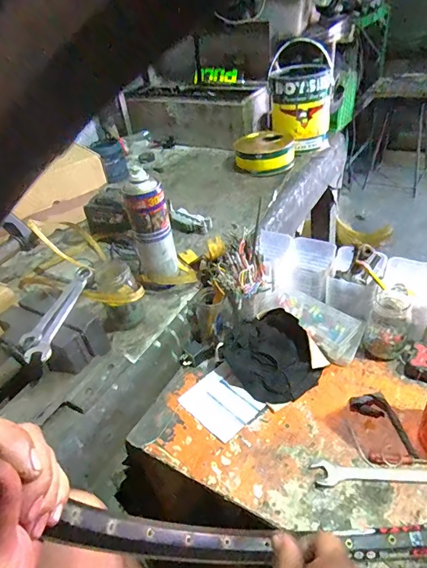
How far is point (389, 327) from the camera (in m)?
0.58
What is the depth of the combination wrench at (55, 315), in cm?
56.2
